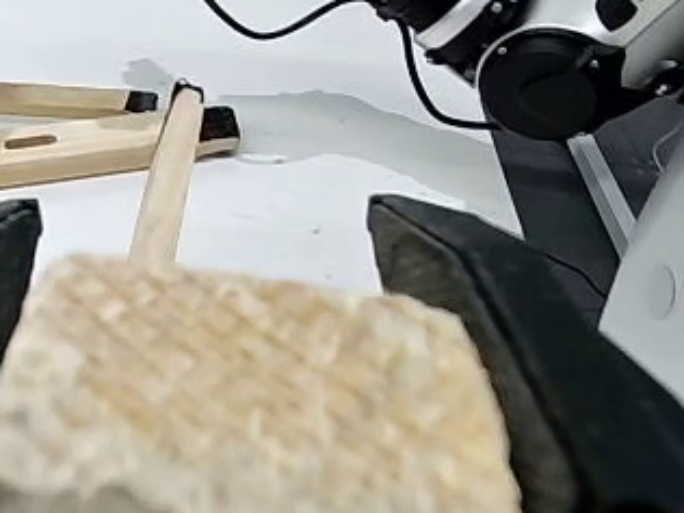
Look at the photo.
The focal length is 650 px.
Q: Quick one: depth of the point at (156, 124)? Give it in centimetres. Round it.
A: 39 centimetres.
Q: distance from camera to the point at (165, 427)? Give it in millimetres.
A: 62 millimetres.
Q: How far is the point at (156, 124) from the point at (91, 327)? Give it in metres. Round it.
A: 0.34 metres
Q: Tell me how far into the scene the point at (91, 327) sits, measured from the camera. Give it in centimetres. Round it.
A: The camera is 7 centimetres from the point at (91, 327).
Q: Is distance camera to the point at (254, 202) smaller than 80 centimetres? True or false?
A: true
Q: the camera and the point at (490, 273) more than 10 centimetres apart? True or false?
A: false
